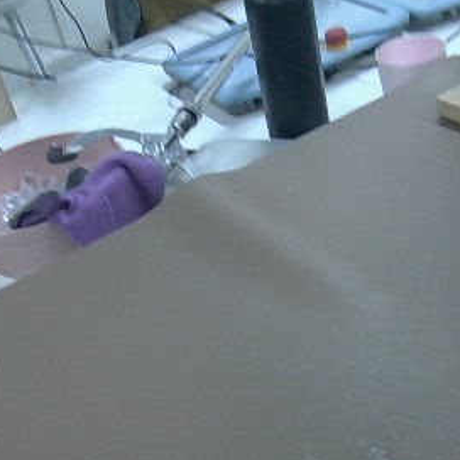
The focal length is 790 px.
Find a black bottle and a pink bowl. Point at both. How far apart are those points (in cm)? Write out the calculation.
Black bottle: pixel (283, 39), depth: about 80.7 cm
Pink bowl: pixel (27, 249), depth: about 73.8 cm
Offset in the image plane: about 33.2 cm
Depth offset = 80.7 - 73.8 = 6.9 cm
Straight-line distance = sqrt(offset in the image plane^2 + depth offset^2) = sqrt(33.2^2 + 6.9^2) = 33.9 cm
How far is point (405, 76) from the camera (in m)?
0.835
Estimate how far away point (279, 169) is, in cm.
68.3
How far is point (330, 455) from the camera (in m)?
0.432
